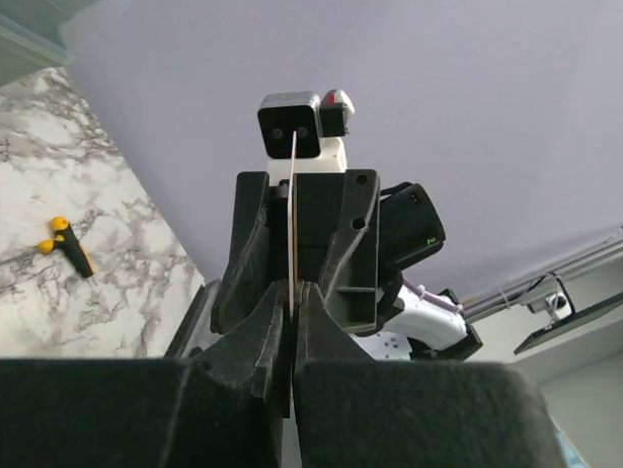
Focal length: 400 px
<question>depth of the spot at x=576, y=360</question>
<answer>Roughly 276.8 centimeters.</answer>
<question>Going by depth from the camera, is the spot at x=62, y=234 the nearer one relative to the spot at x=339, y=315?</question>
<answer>No.</answer>
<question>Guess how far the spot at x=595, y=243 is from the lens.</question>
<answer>Roughly 78.9 centimeters.</answer>
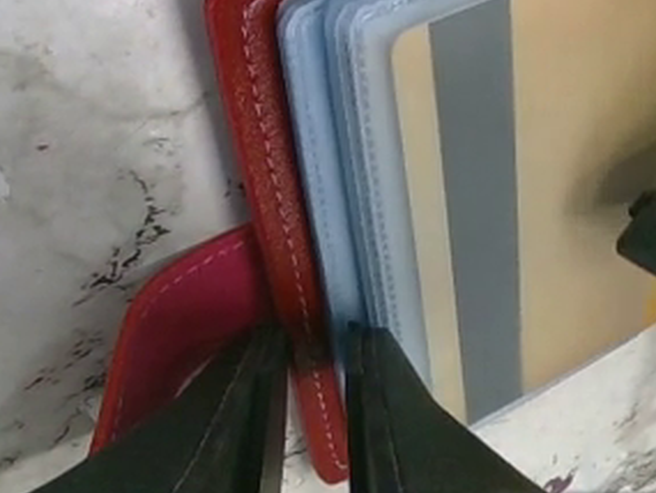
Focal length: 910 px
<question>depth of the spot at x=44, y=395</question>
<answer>Roughly 13.7 centimeters.</answer>
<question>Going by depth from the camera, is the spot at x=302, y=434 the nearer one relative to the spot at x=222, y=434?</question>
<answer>No.</answer>
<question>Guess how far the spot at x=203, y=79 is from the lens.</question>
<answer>Roughly 12.2 centimeters.</answer>
